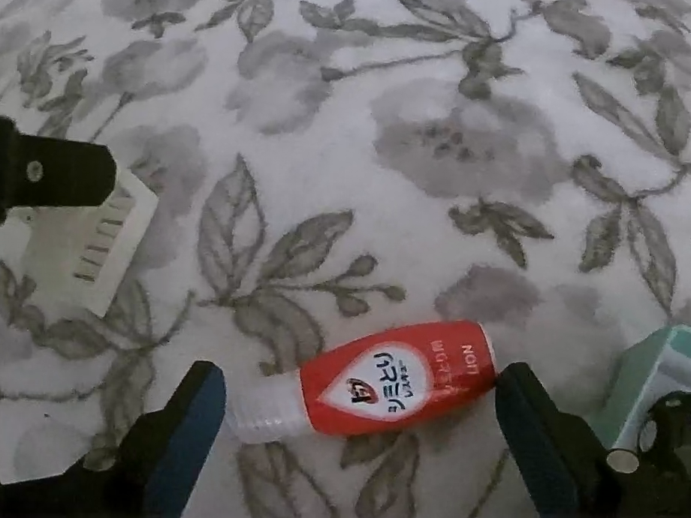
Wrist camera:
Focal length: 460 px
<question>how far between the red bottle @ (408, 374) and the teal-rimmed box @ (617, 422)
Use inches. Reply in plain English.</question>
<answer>The real-world distance between the red bottle @ (408, 374) and the teal-rimmed box @ (617, 422) is approximately 2.3in.</answer>
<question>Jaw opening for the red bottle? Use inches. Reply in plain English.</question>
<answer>The physical width of the red bottle comes out to 1.0in.</answer>
